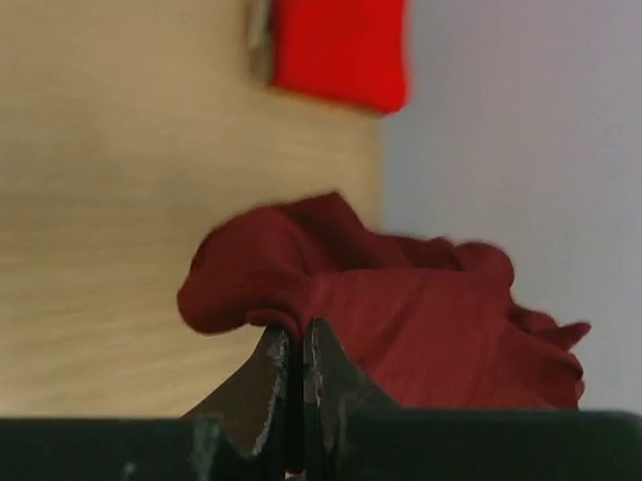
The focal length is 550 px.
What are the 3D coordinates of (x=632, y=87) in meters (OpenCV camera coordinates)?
(0.391, -0.192, 0.694)

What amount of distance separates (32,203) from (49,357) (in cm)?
12.7

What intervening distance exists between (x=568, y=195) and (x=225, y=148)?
1.511 ft

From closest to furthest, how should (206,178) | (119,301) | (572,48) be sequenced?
1. (119,301)
2. (206,178)
3. (572,48)

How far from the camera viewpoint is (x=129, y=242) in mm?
507

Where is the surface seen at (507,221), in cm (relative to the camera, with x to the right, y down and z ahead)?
(26.7, -2.7, 79.2)

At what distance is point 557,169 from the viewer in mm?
750

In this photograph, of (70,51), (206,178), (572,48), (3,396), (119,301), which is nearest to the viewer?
(3,396)

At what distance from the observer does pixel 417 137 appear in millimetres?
869

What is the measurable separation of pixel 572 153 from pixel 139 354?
1.964ft

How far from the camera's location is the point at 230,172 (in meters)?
0.60

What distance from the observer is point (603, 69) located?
714 millimetres

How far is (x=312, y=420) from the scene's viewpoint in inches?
3.14

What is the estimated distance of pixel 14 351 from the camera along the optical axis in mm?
426

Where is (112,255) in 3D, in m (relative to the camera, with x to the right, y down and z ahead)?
(-0.188, 0.013, 0.493)

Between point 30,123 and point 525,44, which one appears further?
point 525,44

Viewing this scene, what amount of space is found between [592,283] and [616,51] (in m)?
0.30

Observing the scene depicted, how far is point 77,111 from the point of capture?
0.47m

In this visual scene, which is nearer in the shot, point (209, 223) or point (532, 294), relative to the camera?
point (209, 223)

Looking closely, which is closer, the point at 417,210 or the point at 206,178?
the point at 206,178

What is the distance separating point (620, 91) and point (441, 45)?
0.868 feet

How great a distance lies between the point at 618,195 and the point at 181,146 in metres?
0.55

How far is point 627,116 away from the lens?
0.70 meters
